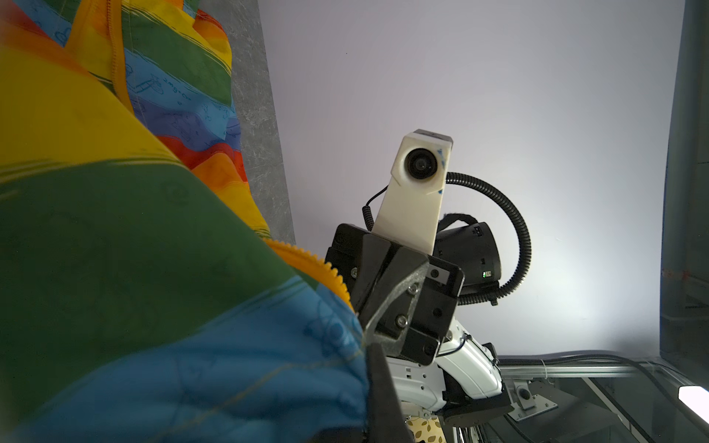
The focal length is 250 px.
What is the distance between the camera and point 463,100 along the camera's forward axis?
0.635 m

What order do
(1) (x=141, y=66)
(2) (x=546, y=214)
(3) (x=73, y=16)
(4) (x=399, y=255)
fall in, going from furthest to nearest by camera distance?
(2) (x=546, y=214), (1) (x=141, y=66), (3) (x=73, y=16), (4) (x=399, y=255)

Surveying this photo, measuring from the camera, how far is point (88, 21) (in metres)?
0.235

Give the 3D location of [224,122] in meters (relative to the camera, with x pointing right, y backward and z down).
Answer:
(-0.197, -0.365, -0.132)

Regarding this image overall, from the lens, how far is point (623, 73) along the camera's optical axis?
58.5 centimetres

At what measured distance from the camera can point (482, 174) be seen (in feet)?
2.174

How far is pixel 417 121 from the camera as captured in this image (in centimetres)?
65.6

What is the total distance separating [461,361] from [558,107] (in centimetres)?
62.5

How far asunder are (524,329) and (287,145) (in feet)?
2.753

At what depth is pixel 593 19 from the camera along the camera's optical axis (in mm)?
570

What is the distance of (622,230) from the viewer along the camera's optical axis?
2.131ft

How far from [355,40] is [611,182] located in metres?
0.732

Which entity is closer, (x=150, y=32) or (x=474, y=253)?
(x=474, y=253)

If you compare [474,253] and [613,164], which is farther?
[613,164]

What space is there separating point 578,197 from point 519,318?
34.5cm

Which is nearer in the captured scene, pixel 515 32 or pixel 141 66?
pixel 141 66

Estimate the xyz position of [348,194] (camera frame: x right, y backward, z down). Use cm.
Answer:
(-2.8, -70.4, -6.5)

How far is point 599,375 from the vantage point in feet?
2.152

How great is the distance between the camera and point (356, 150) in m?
0.681

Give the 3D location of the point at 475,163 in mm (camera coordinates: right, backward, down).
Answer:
(309, -660, -137)

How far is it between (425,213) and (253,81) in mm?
547

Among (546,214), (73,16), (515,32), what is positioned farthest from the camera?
(546,214)

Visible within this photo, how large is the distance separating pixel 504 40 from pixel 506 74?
7.1 cm
